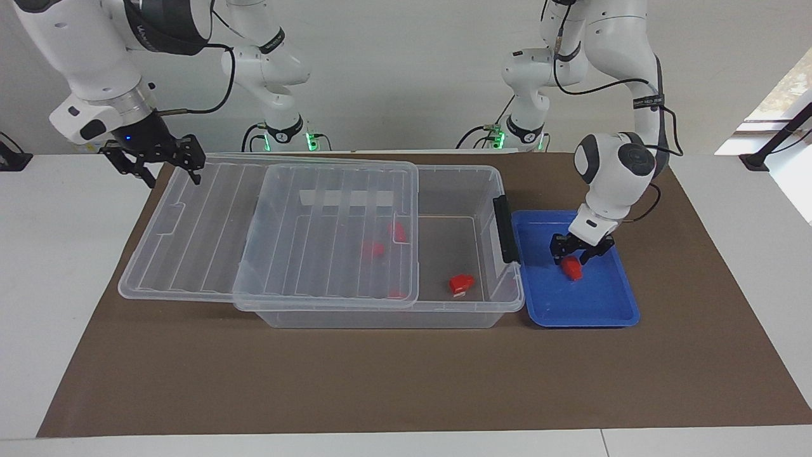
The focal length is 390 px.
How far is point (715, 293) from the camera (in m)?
0.98
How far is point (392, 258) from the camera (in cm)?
81.8
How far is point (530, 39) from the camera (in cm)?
160.6
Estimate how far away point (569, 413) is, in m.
0.81
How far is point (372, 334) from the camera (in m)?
0.90
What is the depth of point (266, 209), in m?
0.88
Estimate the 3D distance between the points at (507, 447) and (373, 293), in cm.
40.6
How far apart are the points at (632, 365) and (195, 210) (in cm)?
103.8
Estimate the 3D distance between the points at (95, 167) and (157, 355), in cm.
68.1
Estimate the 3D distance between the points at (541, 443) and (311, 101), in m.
1.62
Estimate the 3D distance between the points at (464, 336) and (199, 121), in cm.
165.6
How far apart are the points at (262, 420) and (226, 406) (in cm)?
8.4
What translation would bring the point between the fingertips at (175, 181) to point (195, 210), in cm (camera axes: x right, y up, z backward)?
-4.1, -4.7, -14.4
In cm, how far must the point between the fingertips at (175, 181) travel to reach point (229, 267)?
19.2
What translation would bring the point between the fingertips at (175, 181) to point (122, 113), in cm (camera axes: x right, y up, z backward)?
3.4, 7.5, 18.2
